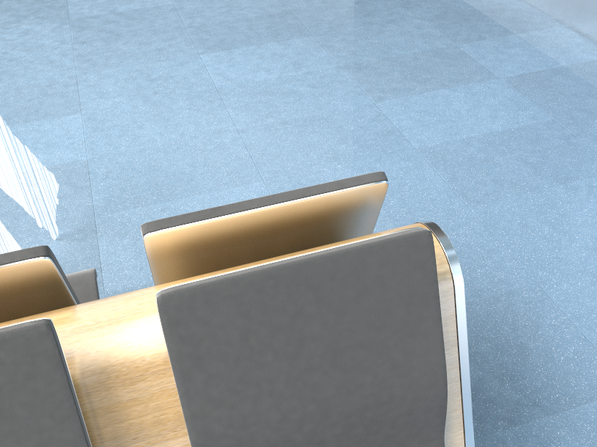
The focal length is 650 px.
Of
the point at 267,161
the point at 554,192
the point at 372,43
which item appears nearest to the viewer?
the point at 554,192

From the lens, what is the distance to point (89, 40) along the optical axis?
4.28 m

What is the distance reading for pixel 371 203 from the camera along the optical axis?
134 centimetres

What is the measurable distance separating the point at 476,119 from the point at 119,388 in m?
2.56

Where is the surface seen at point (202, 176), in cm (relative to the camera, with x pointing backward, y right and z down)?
(-294, -43, -21)

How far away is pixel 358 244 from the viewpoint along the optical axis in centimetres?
112

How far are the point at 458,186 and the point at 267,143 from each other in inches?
36.8

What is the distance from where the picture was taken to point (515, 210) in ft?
8.67

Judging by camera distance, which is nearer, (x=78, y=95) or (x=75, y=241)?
(x=75, y=241)

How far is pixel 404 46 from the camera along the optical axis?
3.98 metres

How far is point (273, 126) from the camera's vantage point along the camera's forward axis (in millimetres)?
3278

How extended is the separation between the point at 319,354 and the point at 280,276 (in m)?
0.17

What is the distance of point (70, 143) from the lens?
323 centimetres

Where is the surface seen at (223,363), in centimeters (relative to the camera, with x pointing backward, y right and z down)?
(-110, -13, 24)

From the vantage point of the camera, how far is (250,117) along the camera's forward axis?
336 centimetres

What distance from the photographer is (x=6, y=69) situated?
3.97m

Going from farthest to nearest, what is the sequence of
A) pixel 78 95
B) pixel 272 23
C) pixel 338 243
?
1. pixel 272 23
2. pixel 78 95
3. pixel 338 243

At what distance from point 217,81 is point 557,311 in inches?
90.8

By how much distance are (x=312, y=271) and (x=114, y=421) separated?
1.46 feet

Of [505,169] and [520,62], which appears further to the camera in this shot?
[520,62]

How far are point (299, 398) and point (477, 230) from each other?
1.59 metres

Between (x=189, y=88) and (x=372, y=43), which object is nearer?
(x=189, y=88)

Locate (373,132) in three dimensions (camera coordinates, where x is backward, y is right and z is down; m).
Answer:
(-3.18, 0.36, -0.44)
